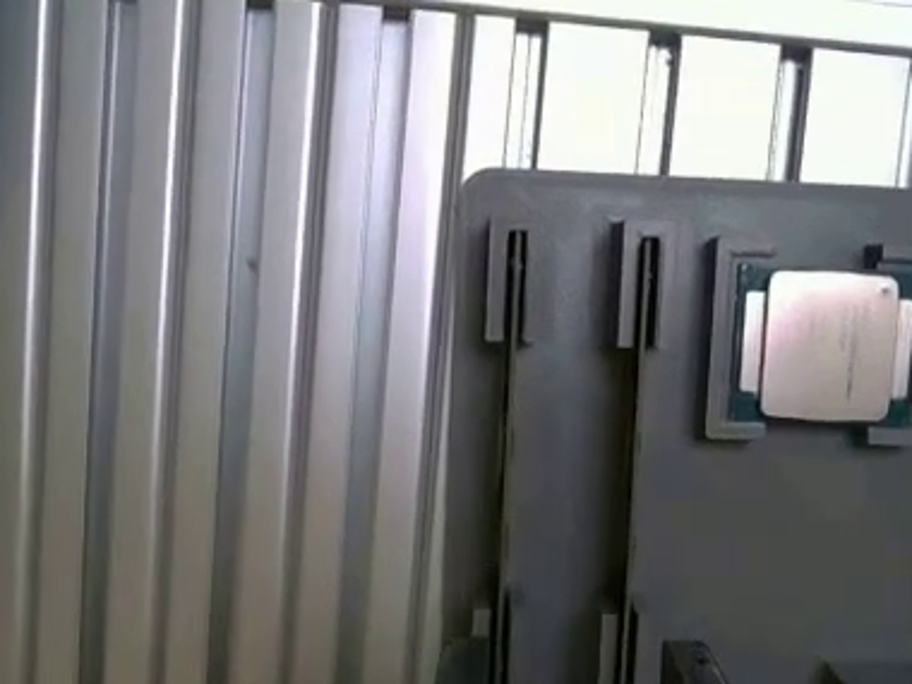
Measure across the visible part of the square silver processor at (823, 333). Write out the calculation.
True size ≈ 4.2 cm
Opposite edges: (823, 272), (823, 421)
Size in pixels = 421 - 272 = 149 px
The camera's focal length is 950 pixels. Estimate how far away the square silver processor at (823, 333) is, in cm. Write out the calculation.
Distance from the camera = focal length × true size / size in pixels = 950 × 4.2 / 149 = 26.8 cm
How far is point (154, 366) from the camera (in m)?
0.28
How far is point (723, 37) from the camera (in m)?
0.28
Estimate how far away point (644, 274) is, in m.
0.25
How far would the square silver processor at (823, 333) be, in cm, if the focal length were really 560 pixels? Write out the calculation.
Distance from the camera = focal length × true size / size in pixels = 560 × 4.2 / 149 = 15.8 cm
